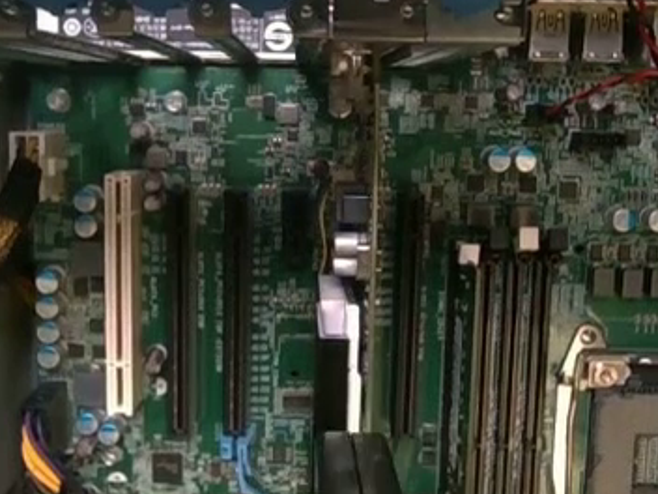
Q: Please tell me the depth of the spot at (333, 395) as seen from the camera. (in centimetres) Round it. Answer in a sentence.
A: The spot at (333, 395) sits 20 centimetres from the camera.
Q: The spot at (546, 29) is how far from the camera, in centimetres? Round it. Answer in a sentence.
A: The z-distance from the camera to the spot at (546, 29) is 24 centimetres.
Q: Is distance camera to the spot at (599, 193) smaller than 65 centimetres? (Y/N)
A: Y
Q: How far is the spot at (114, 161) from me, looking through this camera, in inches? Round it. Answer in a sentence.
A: The depth of the spot at (114, 161) is 10 inches.
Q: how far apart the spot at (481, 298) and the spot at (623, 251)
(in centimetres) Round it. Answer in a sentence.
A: The real-world distance between the spot at (481, 298) and the spot at (623, 251) is approximately 5 centimetres.
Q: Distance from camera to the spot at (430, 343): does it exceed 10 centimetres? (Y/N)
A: Y
